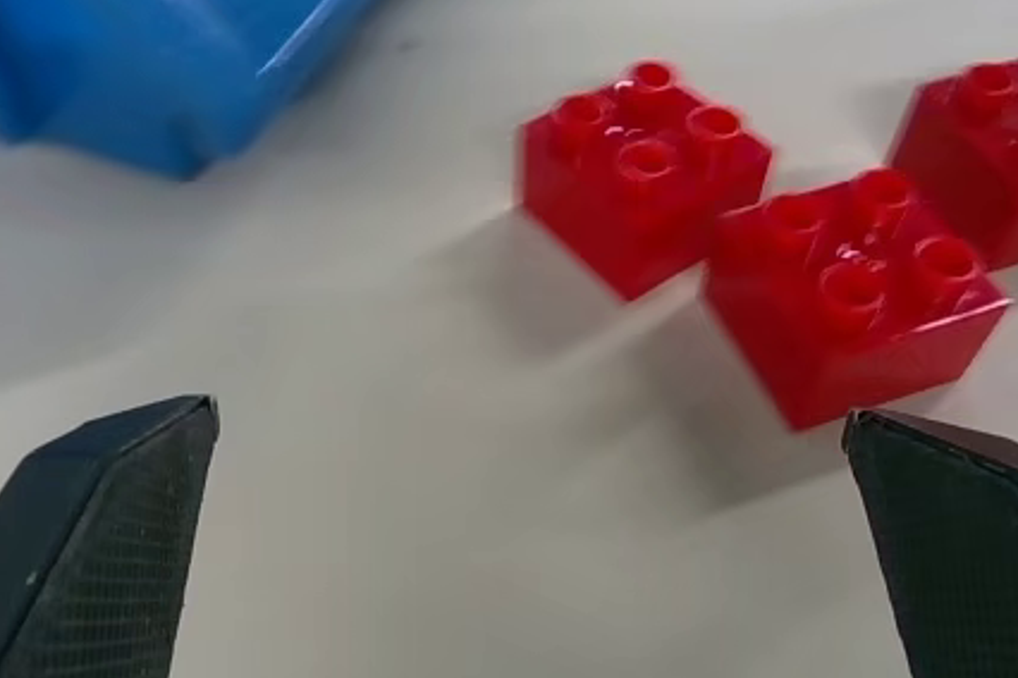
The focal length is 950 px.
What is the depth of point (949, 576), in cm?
8.2
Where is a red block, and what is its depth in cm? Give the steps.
Location: (634, 168)
Edge pixels: (567, 244), (698, 99)
Apparent span = sqrt((698 - 567)^2 + (244 - 99)^2) = 195 px
Physical span ≈ 3.4 cm
Depth = focal length * physical span / apparent span = 950 * 3.4 / 195 = 16.6 cm
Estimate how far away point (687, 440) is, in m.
0.153
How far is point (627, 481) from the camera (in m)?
0.150
